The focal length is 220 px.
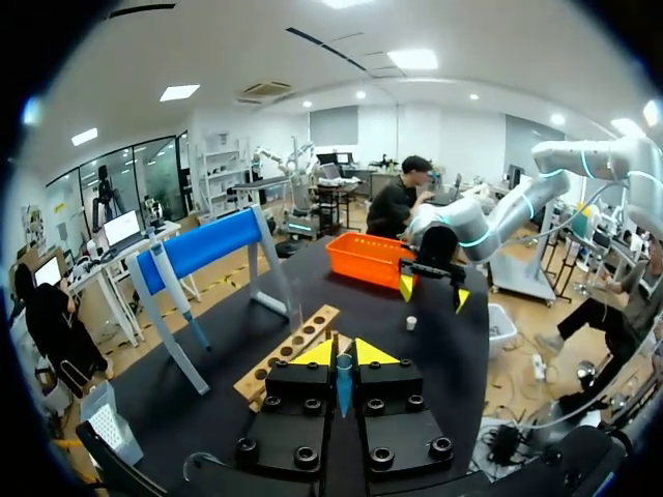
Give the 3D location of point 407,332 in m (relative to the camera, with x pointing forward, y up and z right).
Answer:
(0.467, -0.168, 0.149)

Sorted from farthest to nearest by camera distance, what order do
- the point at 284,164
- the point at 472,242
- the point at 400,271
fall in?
the point at 284,164
the point at 472,242
the point at 400,271

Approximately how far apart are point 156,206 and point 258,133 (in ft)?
13.767

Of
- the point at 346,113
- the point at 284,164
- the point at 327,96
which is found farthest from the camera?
the point at 346,113

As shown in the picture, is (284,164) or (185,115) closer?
(284,164)

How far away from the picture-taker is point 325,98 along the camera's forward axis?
4.053m

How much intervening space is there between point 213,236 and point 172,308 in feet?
6.405

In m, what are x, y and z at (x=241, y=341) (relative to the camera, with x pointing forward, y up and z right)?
(0.442, -0.188, -0.229)

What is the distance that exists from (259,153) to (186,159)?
336.6cm

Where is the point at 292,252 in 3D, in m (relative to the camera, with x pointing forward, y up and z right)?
(1.820, 0.059, -0.415)

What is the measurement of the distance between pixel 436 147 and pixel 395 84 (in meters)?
1.886

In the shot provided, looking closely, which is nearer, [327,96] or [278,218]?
[278,218]

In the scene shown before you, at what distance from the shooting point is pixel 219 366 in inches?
14.60

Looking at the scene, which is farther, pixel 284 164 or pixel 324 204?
pixel 324 204

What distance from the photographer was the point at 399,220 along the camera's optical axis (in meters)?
1.698

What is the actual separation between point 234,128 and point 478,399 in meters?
5.564

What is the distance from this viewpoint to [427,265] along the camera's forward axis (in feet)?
1.307

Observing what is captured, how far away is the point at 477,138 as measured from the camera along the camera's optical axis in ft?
12.252

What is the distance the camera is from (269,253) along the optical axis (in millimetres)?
456

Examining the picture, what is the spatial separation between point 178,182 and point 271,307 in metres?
5.949

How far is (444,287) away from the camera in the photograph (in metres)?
0.619

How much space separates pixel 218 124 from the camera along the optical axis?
3.575 m

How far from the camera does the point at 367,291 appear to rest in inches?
24.22
